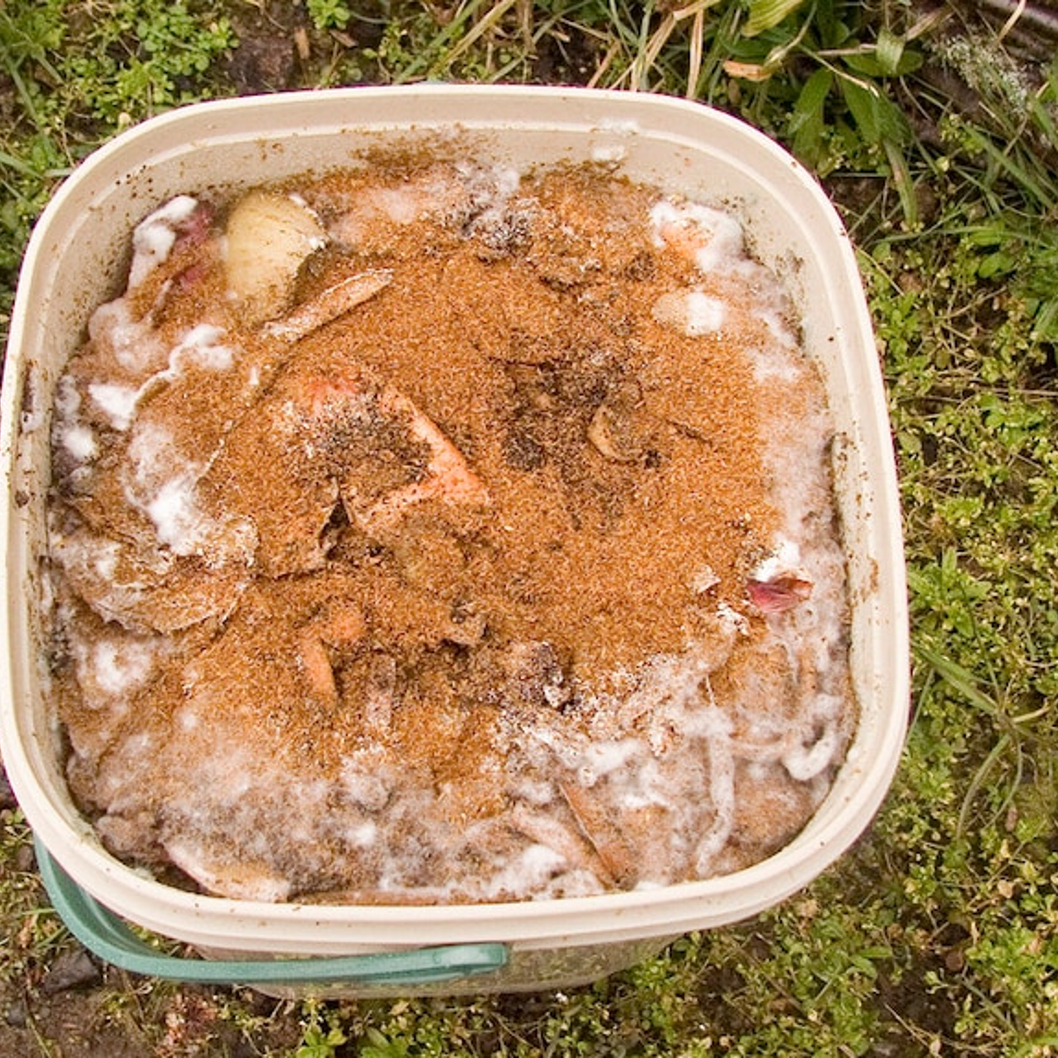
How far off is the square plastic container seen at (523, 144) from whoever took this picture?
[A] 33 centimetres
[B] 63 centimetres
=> [B] 63 centimetres
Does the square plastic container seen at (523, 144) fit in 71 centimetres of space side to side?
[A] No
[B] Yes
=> [B] Yes
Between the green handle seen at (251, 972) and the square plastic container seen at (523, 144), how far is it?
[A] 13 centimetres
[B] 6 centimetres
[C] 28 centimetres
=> [C] 28 centimetres
